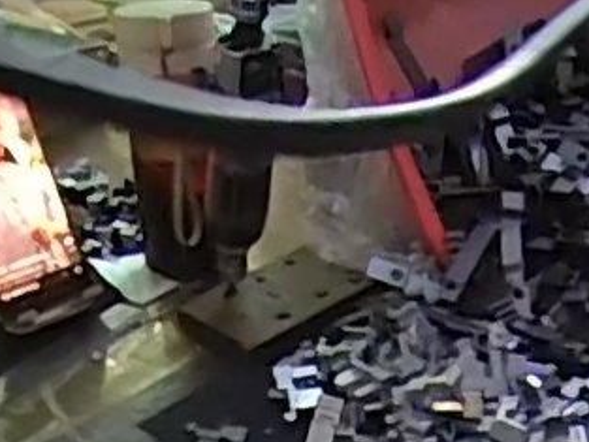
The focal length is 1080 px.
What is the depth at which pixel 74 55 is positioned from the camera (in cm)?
117.9

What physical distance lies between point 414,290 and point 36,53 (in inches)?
27.53

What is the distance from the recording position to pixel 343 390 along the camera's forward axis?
0.626m

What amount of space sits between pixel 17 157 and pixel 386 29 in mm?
279

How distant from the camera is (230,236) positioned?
2.365ft

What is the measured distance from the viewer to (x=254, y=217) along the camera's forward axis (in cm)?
71.6

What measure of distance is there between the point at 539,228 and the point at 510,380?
0.535ft

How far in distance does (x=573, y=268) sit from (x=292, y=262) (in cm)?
21.0

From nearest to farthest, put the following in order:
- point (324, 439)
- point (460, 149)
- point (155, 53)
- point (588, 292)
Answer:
point (324, 439), point (588, 292), point (155, 53), point (460, 149)

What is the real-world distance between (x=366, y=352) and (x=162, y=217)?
0.222 meters

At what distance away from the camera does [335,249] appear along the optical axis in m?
0.810

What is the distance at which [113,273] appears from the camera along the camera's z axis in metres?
0.844

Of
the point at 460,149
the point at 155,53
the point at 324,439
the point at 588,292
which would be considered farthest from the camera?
the point at 460,149

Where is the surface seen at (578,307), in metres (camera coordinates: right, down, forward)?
(0.181, 0.055, 0.679)

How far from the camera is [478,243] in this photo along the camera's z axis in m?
0.713

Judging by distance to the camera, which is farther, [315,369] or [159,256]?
[159,256]

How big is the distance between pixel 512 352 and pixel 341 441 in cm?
11.5

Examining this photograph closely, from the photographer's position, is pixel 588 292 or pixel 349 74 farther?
pixel 349 74

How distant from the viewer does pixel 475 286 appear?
677mm

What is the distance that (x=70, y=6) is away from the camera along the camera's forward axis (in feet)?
5.782

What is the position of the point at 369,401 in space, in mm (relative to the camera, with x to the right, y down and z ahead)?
(42, 102, 608)

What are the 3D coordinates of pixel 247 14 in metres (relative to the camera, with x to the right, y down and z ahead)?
(-0.027, -0.119, 0.626)

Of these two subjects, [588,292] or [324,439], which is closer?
[324,439]
